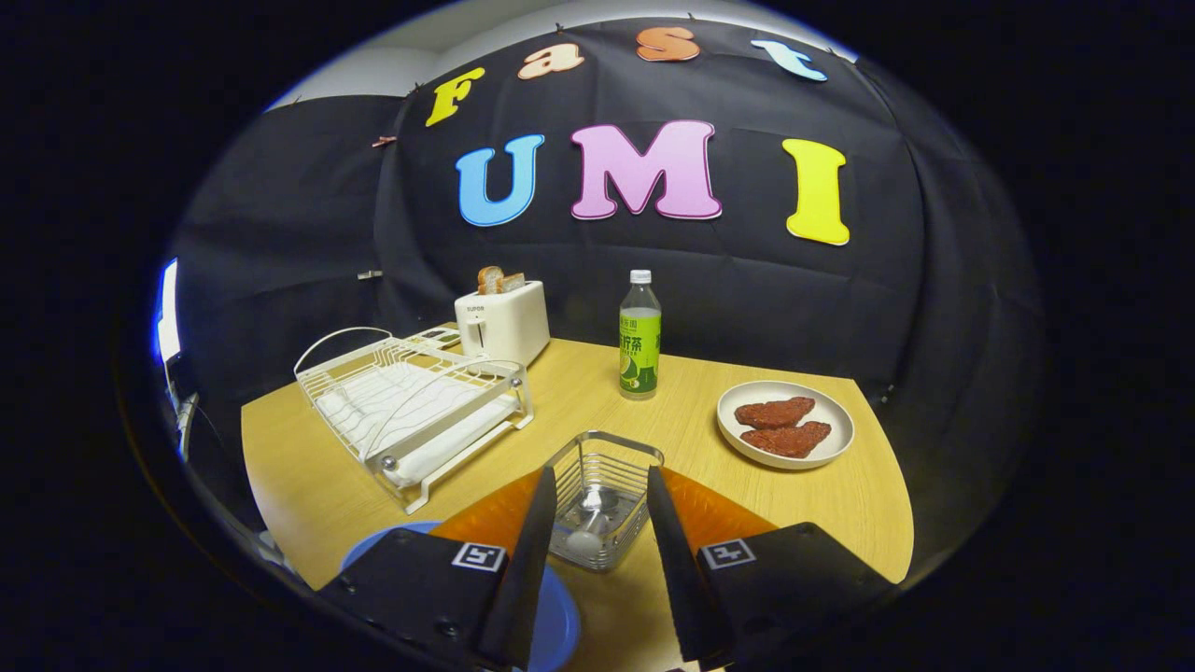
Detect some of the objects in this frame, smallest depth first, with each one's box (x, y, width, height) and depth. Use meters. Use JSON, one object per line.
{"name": "brown steak", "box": [741, 421, 90, 37], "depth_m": 0.302}
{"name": "white plate", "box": [716, 381, 138, 88], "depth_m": 0.351}
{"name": "brown steak", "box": [735, 397, 80, 32], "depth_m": 0.358}
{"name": "white dish rack", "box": [294, 327, 240, 187], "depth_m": 0.377}
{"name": "green drink bottle", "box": [619, 270, 43, 129], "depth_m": 0.400}
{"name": "yellow letter I", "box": [781, 138, 69, 107], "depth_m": 0.482}
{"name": "white toaster", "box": [455, 281, 95, 85], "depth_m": 0.491}
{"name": "purple letter M", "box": [571, 120, 151, 99], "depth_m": 0.525}
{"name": "bread slice", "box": [478, 266, 26, 28], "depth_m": 0.543}
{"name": "blue letter U", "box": [456, 134, 88, 93], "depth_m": 0.729}

